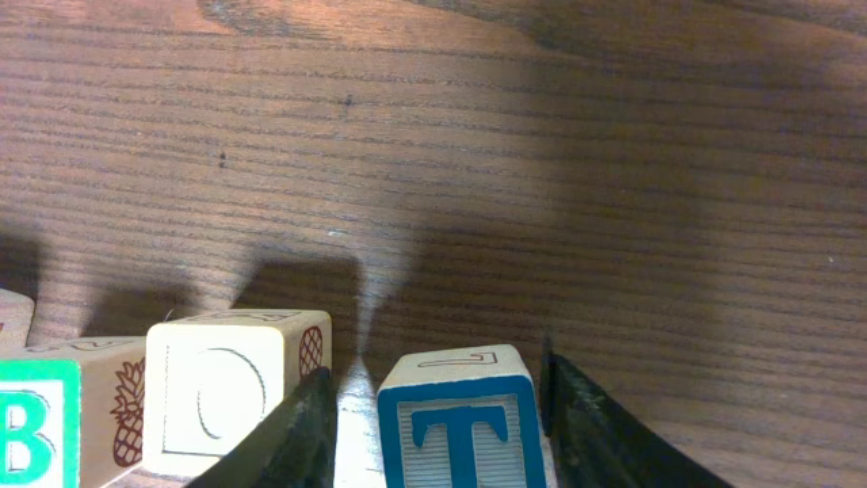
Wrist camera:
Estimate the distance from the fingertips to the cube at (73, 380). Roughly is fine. Approximately 3in.
